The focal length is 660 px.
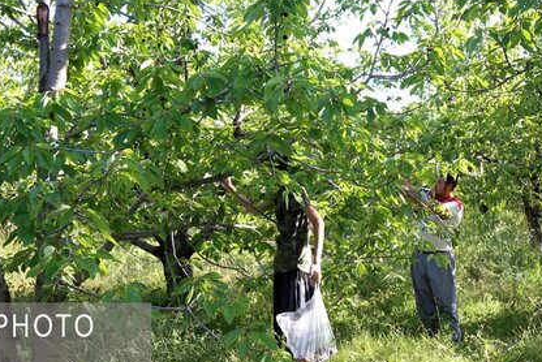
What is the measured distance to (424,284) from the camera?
6097 mm

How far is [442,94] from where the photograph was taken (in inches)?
198

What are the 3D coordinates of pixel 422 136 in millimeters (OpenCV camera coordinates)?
(1061, -314, 4600)

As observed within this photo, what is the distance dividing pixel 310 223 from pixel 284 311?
0.65 meters

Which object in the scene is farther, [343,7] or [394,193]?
[343,7]

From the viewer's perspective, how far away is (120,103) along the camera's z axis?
11.7 ft

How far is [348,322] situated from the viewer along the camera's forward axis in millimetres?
6416

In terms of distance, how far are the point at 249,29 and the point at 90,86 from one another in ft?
4.34

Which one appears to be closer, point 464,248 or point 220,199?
point 220,199

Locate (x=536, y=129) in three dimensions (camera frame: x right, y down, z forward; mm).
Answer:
(2370, -460, 5874)

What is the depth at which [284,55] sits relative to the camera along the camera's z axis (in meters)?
3.56

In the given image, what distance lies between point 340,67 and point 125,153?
1.98 m

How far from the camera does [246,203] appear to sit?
464cm

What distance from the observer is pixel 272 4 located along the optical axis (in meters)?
3.07

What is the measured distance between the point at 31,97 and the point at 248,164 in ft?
3.92

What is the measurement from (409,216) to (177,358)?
2363 mm

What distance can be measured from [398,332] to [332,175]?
2263mm

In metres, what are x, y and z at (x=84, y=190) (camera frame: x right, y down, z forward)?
(-0.92, 0.05, 3.24)

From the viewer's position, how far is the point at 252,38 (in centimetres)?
425

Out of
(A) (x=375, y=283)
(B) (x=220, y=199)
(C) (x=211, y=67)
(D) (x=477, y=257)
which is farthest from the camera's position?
(D) (x=477, y=257)

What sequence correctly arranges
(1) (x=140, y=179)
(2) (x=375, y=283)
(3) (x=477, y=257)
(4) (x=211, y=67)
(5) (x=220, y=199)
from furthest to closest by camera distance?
1. (3) (x=477, y=257)
2. (2) (x=375, y=283)
3. (5) (x=220, y=199)
4. (4) (x=211, y=67)
5. (1) (x=140, y=179)

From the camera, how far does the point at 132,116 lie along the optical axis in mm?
3427

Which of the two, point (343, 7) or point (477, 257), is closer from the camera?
point (343, 7)
